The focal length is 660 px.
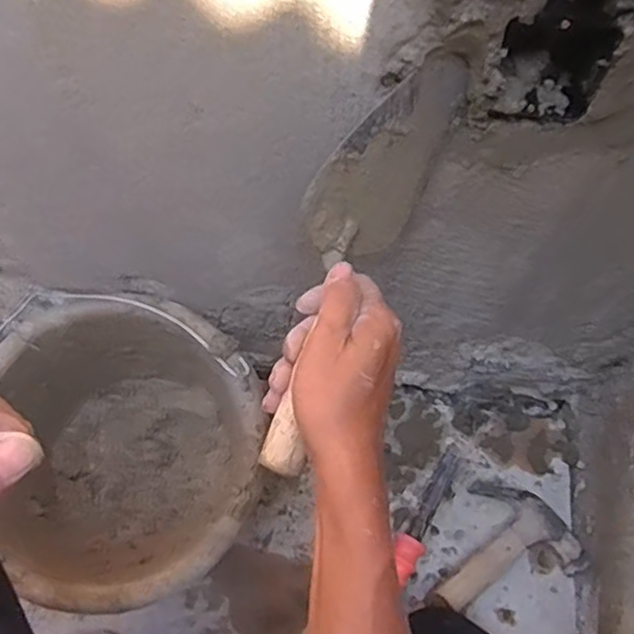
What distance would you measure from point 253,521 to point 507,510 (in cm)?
26.4

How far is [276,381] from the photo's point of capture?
43.4cm

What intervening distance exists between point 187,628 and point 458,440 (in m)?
0.342

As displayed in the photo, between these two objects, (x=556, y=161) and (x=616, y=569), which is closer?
(x=556, y=161)

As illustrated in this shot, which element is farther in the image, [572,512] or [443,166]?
[572,512]

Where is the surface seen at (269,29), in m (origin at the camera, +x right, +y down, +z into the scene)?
(-0.028, -0.171, 0.394)

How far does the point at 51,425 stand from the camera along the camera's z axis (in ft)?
2.167

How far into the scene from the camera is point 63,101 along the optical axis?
458 millimetres

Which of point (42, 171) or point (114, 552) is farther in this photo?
point (114, 552)

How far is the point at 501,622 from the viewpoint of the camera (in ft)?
2.152

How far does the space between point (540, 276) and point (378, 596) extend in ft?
1.061

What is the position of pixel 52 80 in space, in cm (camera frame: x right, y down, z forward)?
(-17.8, -15.8, 44.4)

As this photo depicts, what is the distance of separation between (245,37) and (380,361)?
0.696 ft

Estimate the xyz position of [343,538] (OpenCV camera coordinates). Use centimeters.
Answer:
(1.5, 12.6, 37.2)

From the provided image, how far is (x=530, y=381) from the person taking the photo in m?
0.735

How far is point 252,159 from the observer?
0.485 m

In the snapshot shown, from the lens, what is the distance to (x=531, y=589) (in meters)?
0.667

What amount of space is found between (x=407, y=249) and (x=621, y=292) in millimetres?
195

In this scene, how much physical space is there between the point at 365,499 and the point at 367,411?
0.052m

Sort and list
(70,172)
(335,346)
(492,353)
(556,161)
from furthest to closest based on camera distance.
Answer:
(492,353)
(70,172)
(556,161)
(335,346)

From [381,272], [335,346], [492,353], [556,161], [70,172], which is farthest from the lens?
[492,353]

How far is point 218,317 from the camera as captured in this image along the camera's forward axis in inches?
26.92

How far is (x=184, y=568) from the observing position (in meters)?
0.519
